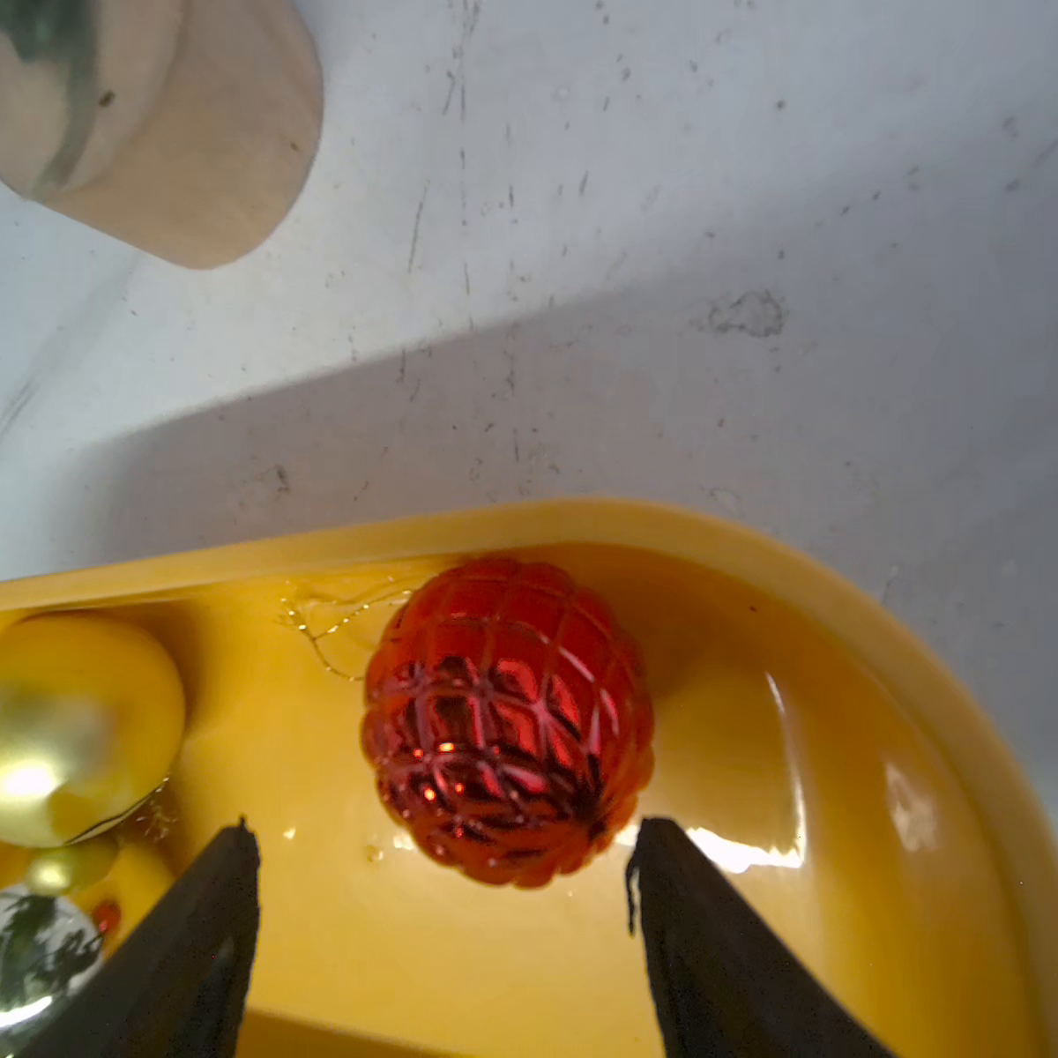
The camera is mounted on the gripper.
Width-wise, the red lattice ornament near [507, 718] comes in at 0.051m.
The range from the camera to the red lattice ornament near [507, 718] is 0.096m.
